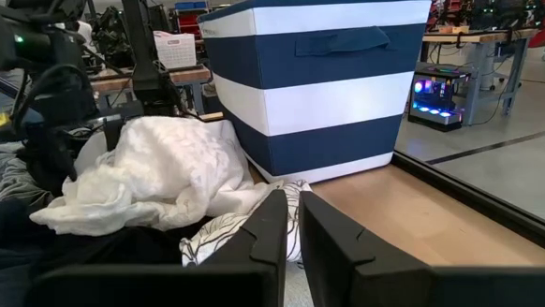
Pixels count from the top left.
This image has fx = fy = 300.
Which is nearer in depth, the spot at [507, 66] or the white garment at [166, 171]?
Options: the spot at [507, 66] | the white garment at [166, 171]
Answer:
the white garment at [166, 171]
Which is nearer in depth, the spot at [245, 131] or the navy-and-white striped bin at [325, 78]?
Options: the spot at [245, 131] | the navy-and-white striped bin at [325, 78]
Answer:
the navy-and-white striped bin at [325, 78]
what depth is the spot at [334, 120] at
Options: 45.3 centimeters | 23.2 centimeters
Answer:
45.3 centimeters
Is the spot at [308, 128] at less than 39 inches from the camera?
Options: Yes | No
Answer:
Yes
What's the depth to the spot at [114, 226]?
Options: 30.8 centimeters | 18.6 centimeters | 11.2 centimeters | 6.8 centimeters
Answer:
30.8 centimeters
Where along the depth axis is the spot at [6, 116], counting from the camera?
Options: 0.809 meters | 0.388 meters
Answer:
0.388 meters
